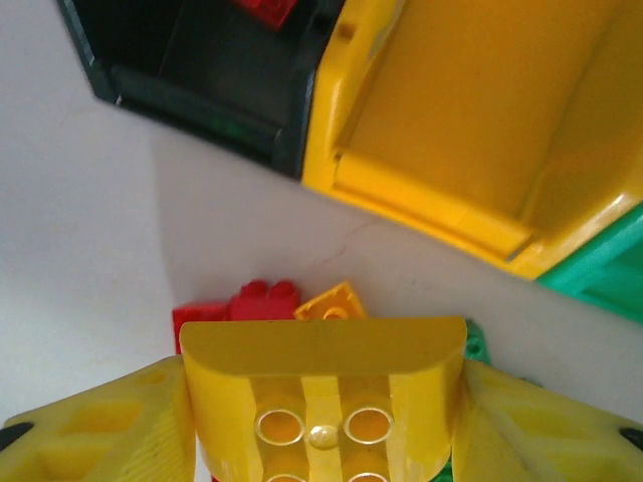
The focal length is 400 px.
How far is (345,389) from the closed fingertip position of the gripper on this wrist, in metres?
0.018

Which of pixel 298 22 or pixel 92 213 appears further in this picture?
pixel 92 213

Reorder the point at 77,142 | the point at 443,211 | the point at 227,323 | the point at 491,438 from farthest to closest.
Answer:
the point at 77,142 > the point at 443,211 > the point at 227,323 > the point at 491,438

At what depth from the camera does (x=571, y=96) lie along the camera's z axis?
7.83 inches

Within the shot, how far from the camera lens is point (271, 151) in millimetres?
188

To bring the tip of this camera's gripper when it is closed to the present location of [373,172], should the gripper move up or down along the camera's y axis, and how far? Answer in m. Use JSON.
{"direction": "up", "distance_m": 0.064}

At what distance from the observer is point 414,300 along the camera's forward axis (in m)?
0.223

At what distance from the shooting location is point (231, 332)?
0.291 ft

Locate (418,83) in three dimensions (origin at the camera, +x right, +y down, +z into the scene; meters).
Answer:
(0.053, -0.085, 0.211)

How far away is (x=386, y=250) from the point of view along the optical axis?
22.3 cm

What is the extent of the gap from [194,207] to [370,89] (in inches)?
4.78

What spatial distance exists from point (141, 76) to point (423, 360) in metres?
0.185

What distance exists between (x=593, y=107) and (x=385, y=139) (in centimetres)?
9.5

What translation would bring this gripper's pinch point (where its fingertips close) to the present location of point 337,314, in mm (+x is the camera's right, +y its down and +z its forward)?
(8, 5, 115)

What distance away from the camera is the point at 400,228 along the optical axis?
0.221 m

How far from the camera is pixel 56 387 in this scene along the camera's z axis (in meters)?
0.255

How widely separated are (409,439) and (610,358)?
7.57 inches

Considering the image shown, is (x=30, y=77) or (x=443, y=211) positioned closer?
(x=443, y=211)

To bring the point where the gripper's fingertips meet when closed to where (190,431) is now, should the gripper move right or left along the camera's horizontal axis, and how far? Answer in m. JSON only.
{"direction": "left", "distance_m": 0.029}

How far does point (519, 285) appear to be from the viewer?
0.705 ft

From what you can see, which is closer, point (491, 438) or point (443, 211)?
point (491, 438)

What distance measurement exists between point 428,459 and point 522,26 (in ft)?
0.705

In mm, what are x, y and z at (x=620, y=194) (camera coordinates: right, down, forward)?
(105, -16, 136)

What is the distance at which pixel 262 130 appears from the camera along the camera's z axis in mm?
183

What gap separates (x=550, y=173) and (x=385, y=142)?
0.272 ft

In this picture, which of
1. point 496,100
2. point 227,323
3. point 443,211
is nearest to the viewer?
point 227,323

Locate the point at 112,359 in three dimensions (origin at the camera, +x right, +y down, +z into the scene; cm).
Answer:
(-13.2, 7.6, 24.9)
